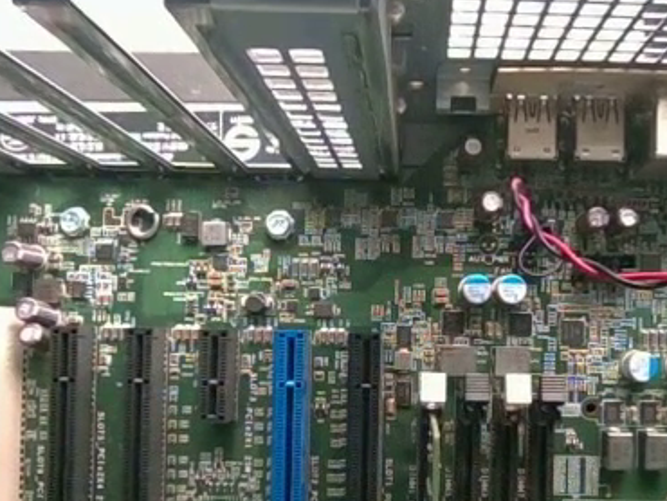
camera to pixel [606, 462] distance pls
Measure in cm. I'd estimate 18.6 centimetres.
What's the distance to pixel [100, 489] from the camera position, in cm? Its depth is about 20.4 centimetres.
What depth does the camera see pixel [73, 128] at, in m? Maybe 0.182 metres.
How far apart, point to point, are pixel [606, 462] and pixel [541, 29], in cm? Roughly 11.6 centimetres.
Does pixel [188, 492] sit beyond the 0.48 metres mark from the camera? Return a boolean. false
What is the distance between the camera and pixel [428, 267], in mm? Close to 201 millimetres.
